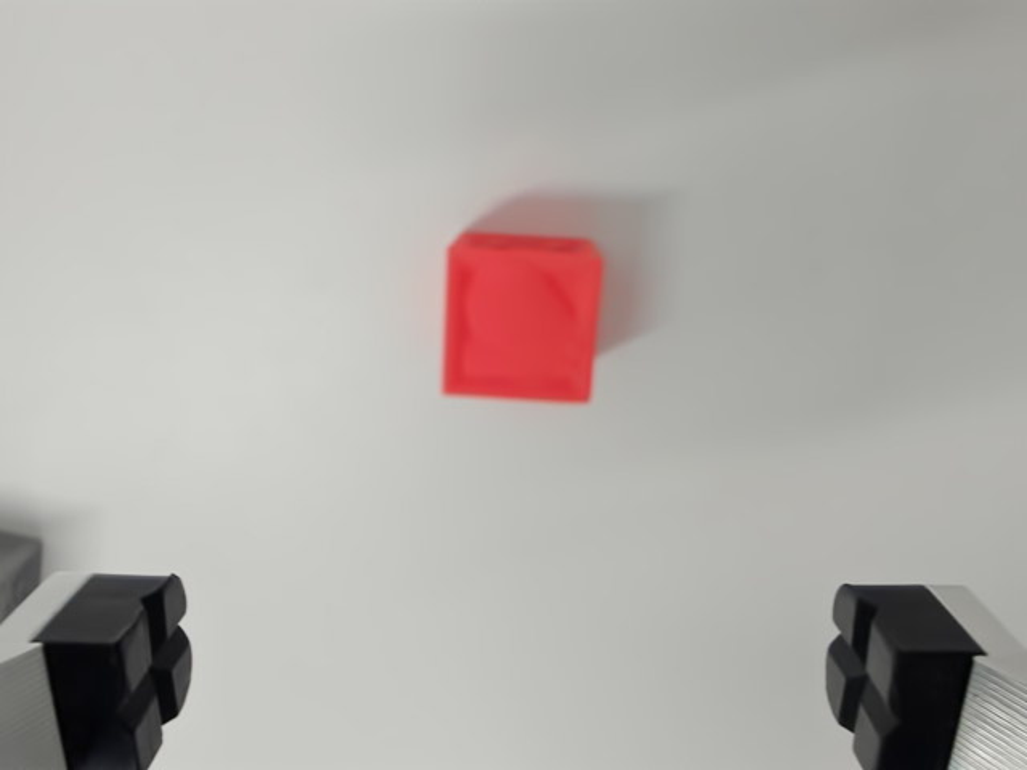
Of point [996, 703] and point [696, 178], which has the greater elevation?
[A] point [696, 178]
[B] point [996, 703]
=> [B] point [996, 703]
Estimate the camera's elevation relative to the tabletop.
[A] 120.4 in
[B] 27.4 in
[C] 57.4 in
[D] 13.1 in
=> [D] 13.1 in
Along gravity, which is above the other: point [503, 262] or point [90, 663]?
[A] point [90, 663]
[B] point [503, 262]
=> [A] point [90, 663]
